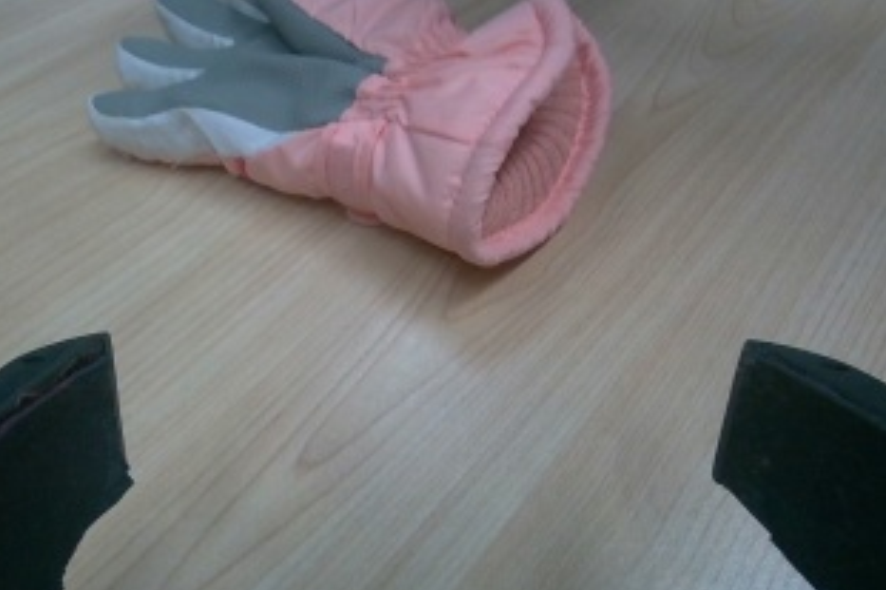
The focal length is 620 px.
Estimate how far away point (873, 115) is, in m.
0.216
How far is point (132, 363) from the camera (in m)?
0.184
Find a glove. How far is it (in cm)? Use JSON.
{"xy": [363, 106], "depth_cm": 19.4}
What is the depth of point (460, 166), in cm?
16.6
